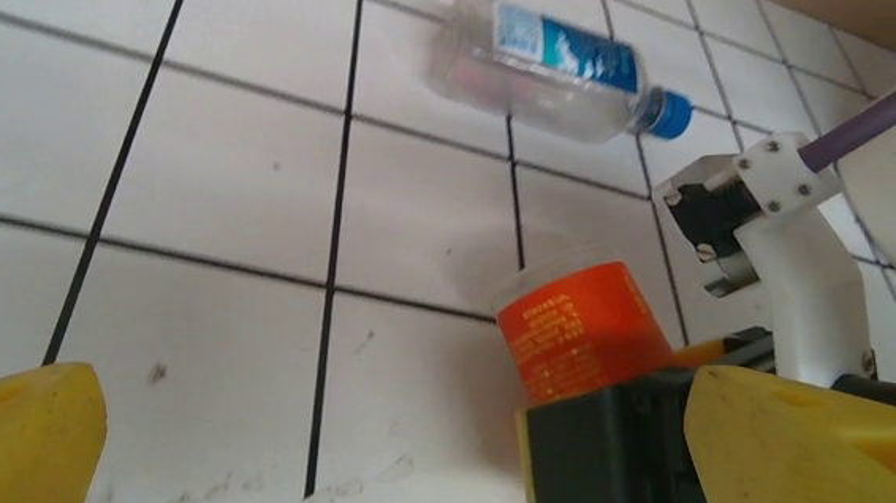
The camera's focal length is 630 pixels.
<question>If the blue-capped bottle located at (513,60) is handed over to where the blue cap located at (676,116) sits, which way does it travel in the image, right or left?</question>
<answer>right</answer>
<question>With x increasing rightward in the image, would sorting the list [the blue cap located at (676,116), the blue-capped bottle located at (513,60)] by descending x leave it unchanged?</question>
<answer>yes</answer>
